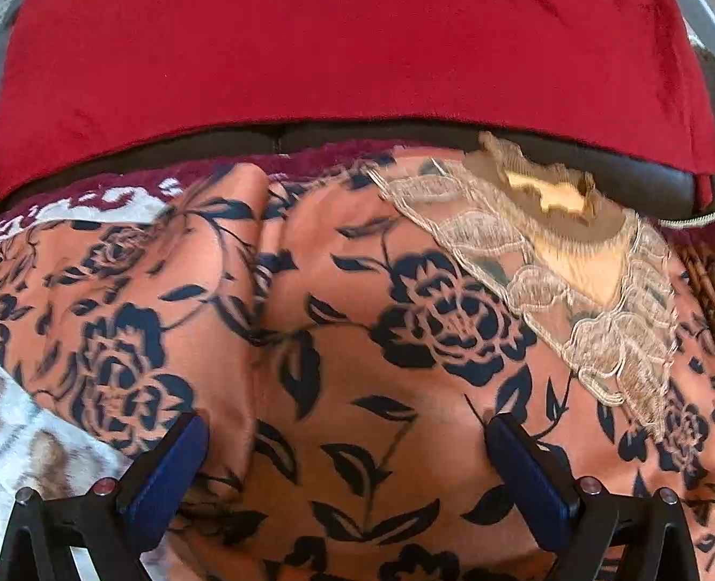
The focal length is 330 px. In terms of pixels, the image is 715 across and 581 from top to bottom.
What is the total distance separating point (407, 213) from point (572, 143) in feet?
0.930

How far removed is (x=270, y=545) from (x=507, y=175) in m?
0.273

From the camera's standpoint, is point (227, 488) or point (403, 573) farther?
point (227, 488)

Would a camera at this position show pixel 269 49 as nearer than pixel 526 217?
No

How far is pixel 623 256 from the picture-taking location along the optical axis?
0.654 feet

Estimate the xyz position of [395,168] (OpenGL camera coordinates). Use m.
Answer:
(0.026, 0.084, -0.215)

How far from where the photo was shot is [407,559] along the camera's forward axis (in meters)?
0.085

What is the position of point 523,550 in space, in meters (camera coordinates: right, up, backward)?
(0.061, -0.089, -0.078)

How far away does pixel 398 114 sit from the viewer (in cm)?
29.9

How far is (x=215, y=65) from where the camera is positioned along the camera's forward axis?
27.4 cm

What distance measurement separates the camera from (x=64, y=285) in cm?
16.5

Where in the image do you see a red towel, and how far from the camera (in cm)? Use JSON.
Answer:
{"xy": [346, 44], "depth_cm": 27.5}

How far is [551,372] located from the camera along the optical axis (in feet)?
0.428

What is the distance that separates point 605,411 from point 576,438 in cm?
3.0

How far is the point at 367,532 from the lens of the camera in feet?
0.310

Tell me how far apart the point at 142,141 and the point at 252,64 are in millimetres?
152

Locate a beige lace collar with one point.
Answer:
[561,285]

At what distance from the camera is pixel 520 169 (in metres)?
0.239

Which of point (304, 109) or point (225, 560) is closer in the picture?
point (225, 560)
